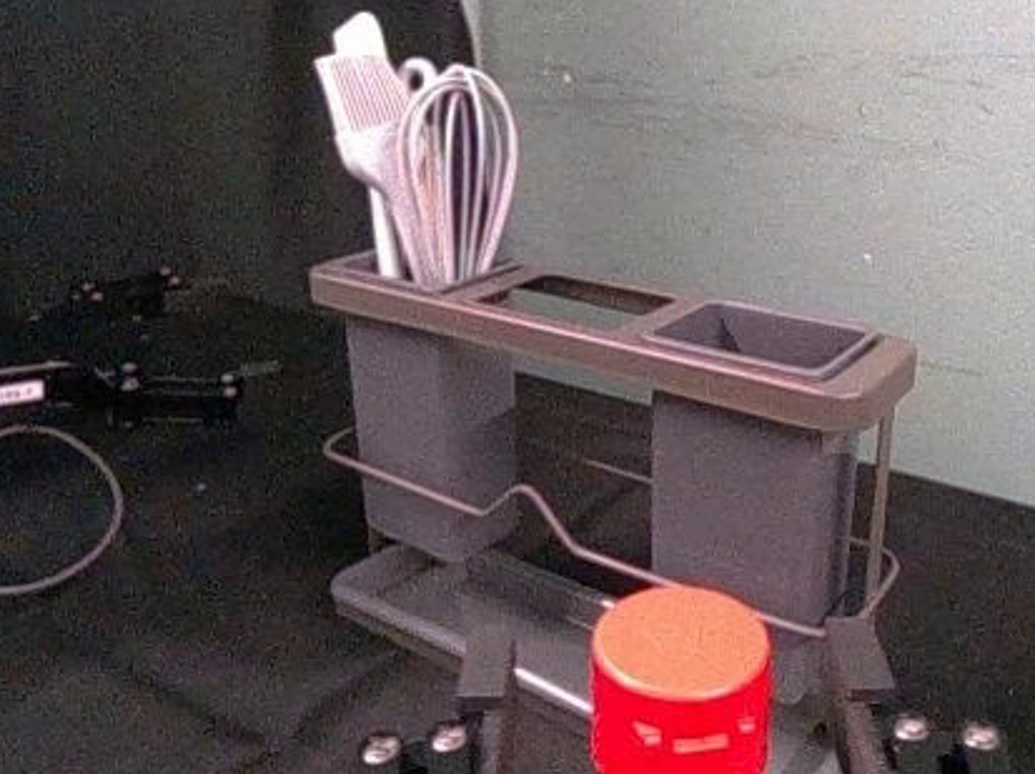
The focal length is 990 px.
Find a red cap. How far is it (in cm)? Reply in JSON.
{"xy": [680, 652], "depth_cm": 16.2}
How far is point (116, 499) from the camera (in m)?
0.50
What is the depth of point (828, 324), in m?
0.33
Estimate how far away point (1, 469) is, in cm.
56.8
